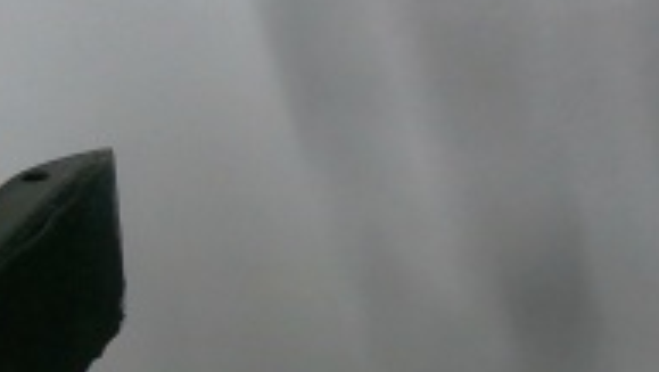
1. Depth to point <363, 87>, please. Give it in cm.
14.9 cm
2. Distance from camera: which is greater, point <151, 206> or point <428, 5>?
point <151, 206>
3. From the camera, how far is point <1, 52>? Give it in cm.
15.6 cm
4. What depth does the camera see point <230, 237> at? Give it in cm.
16.7 cm
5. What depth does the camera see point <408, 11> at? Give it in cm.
14.2 cm
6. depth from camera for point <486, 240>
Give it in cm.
15.9 cm
